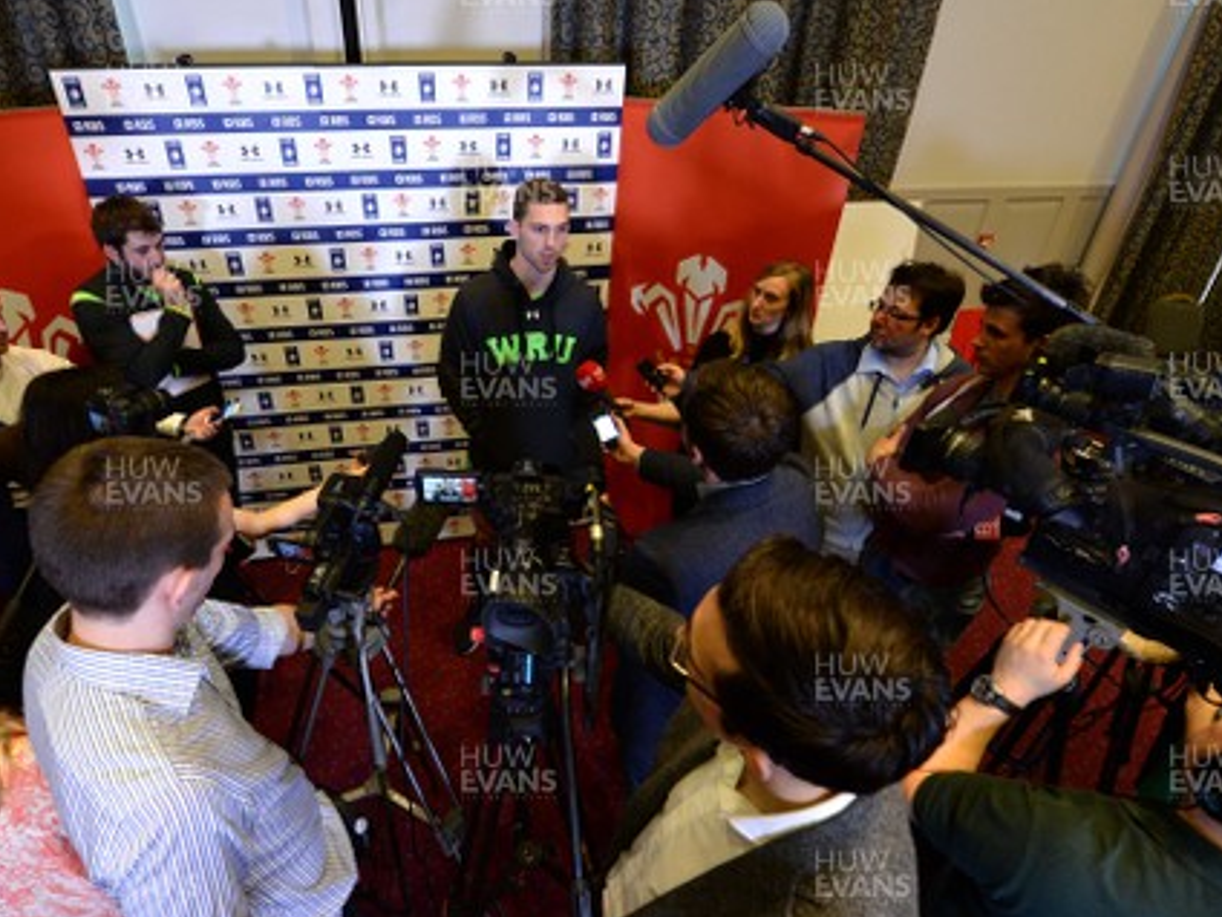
Verify: the boom microphone at (x=721, y=73) has smaller depth from the camera than the spot at (x=79, y=578).
No.
Distance of the boom microphone at (x=721, y=73) relative to the striped shirt at (x=188, y=811)?
~144.1 cm.
If you measured from the camera, would the spot at (x=110, y=477) or the spot at (x=776, y=661) be closer?
The spot at (x=776, y=661).
